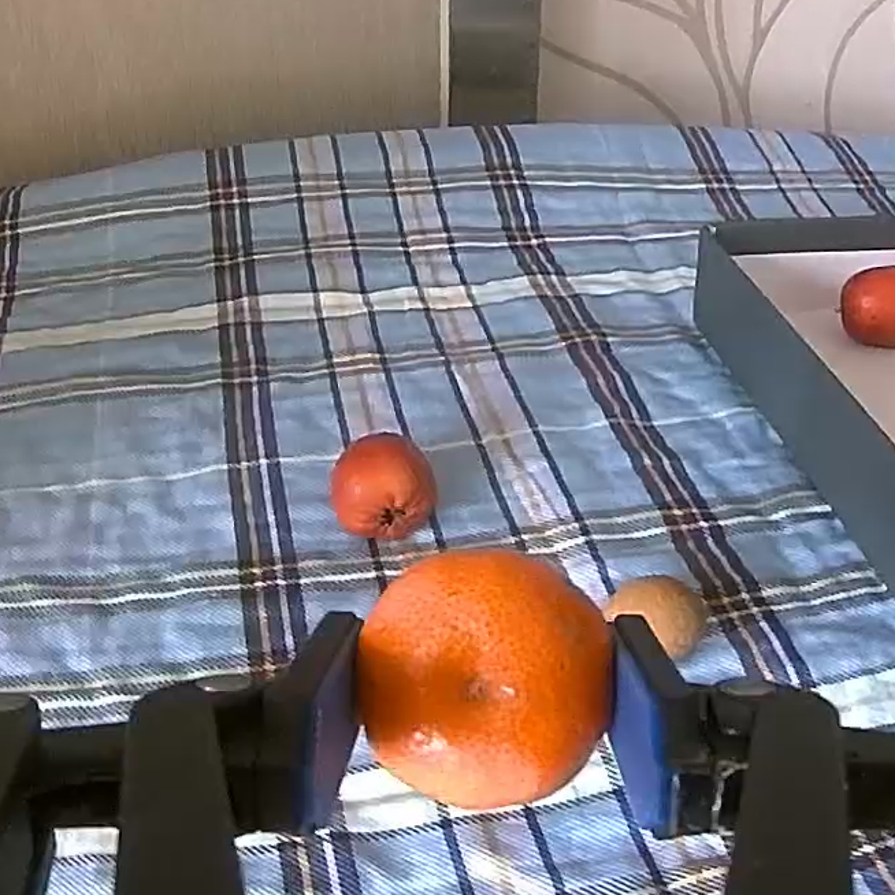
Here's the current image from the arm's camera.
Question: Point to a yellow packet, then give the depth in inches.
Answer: Not in this picture.

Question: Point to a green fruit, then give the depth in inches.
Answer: No green fruit in view.

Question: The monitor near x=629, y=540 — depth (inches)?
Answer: Not found.

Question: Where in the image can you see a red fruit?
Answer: x=381, y=485

